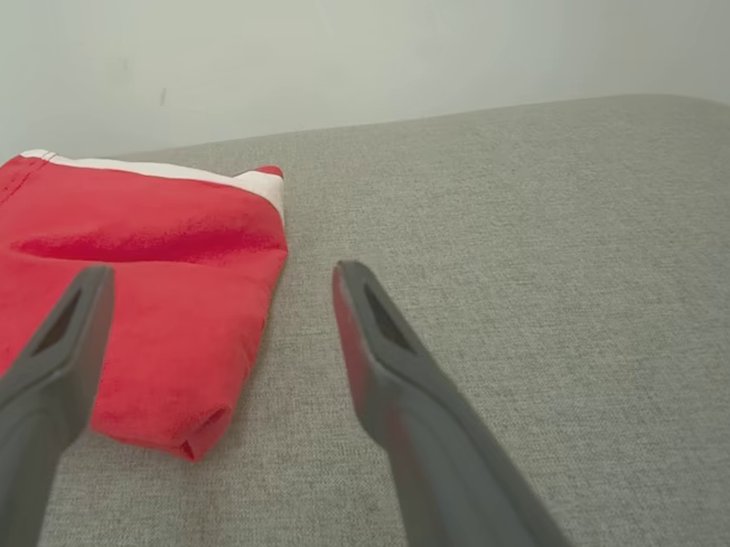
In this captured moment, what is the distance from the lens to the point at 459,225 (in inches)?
11.71

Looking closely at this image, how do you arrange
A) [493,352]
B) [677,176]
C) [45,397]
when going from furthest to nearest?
[677,176], [493,352], [45,397]

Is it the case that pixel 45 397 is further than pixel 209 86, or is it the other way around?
pixel 209 86

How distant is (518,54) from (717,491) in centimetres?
49.8

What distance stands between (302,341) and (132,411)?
0.084 m

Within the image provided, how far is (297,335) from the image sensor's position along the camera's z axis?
0.758 feet

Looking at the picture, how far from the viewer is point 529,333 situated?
23.5 cm

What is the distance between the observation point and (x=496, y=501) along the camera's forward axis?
6.9 cm

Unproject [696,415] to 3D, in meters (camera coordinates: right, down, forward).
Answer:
(0.110, 0.048, 0.207)

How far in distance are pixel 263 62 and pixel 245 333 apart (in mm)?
432

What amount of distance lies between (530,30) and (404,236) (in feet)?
1.279

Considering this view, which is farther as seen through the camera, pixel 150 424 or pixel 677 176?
pixel 677 176

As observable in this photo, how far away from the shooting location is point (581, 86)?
616mm

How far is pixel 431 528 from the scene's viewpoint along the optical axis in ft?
0.232

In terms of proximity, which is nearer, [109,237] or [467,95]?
[109,237]

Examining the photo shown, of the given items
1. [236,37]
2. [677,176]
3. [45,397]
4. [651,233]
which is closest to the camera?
[45,397]

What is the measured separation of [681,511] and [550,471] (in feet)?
0.118

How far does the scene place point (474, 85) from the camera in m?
0.598

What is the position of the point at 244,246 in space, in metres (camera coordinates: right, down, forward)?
(-0.055, -0.013, 0.248)

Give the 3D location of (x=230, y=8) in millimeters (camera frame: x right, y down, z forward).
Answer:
(-130, -263, 517)

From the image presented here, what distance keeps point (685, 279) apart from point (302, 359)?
0.558 ft

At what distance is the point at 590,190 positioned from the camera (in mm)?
327

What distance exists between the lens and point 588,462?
19.2cm
